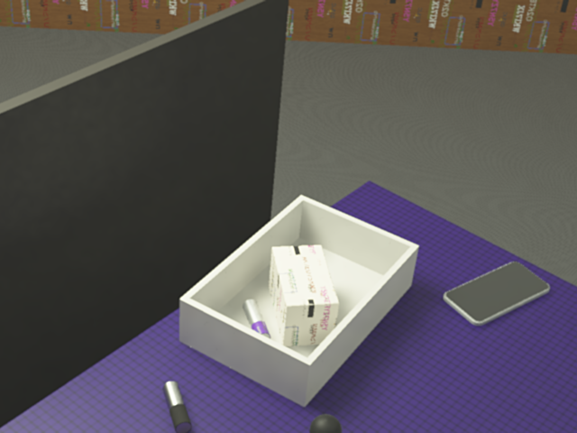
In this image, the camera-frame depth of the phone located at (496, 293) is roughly 4.9 ft.
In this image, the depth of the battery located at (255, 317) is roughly 4.5 ft.
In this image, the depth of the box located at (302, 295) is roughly 4.4 ft.
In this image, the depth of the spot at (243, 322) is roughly 4.6 ft.
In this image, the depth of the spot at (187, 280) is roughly 5.9 ft.
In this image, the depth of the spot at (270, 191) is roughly 6.2 ft.
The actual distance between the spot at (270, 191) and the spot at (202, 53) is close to 1.3 ft.
